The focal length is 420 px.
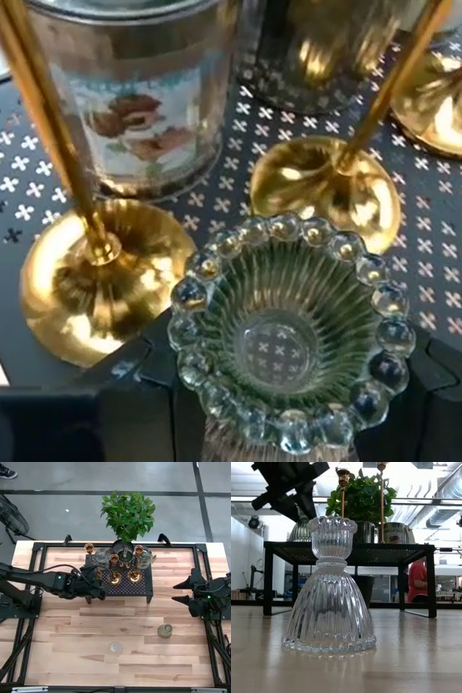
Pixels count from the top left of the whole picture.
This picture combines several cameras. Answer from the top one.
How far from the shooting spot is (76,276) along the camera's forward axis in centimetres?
15.2

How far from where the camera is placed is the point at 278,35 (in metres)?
0.179

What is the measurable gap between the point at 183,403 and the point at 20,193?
147 mm

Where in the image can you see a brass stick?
[92, 278]

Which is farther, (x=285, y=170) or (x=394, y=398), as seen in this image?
(x=285, y=170)

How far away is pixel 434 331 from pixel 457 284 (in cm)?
2.5

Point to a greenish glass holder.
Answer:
(289, 336)

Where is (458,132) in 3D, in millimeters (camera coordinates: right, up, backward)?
(112, 48, -205)

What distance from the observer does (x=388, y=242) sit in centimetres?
17.8

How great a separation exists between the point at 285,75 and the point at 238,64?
0.098 ft

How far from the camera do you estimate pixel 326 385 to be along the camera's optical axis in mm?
71

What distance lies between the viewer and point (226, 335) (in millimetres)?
78

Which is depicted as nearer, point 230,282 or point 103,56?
point 230,282

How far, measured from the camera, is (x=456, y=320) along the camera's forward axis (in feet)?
0.562

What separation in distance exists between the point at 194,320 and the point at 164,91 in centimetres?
7.7

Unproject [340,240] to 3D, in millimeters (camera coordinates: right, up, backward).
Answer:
(20, -2, -76)

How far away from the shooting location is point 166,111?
132 mm

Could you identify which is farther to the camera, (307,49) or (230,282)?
(307,49)

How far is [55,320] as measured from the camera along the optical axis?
14.9cm
